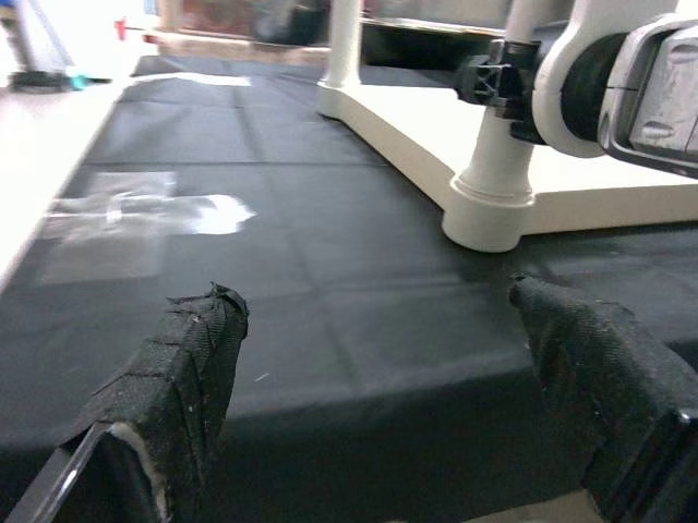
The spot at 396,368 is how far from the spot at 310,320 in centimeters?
About 5.0 cm, straight-line.
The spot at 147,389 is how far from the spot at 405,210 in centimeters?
About 29.8 cm, straight-line.
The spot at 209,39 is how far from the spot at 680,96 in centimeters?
About 119.7 cm, straight-line.
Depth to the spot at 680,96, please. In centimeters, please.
15.5 cm.
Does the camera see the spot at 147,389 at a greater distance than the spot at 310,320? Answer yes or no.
no
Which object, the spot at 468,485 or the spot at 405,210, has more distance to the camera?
The spot at 405,210 sits farther back.
